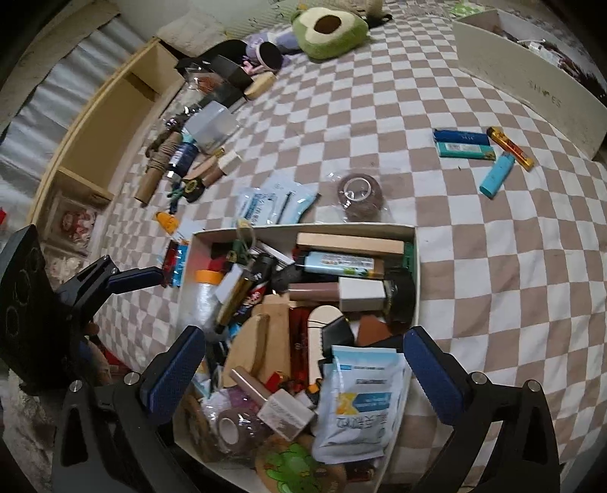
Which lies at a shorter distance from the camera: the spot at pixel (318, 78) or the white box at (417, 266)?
Between the spot at pixel (318, 78) and the white box at (417, 266), the one more in the foreground is the white box at (417, 266).
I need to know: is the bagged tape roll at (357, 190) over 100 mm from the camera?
Yes
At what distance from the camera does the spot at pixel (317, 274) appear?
From the lens, the spot at pixel (317, 274) is about 219 mm away.
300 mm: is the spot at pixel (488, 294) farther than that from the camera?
No
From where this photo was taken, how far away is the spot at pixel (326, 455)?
The distance between the camera and the spot at pixel (326, 455) comes out to 141 mm.
